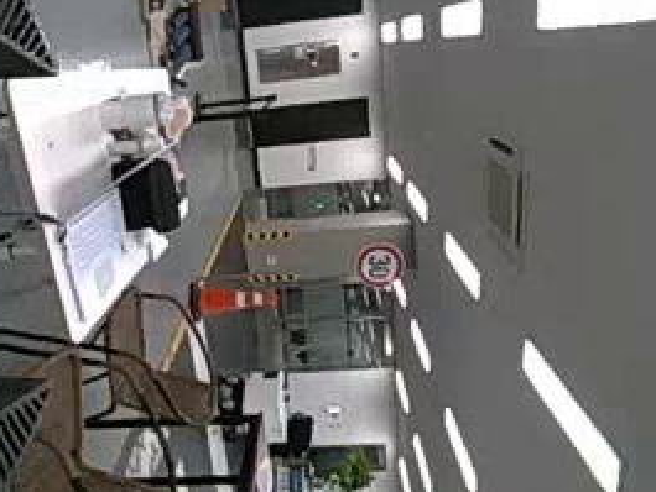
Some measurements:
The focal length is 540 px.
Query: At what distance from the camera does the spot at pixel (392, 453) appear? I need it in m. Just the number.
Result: 9.55
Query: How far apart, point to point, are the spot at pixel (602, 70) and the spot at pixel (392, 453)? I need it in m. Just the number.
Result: 8.01
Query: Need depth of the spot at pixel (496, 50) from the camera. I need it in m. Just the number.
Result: 4.32
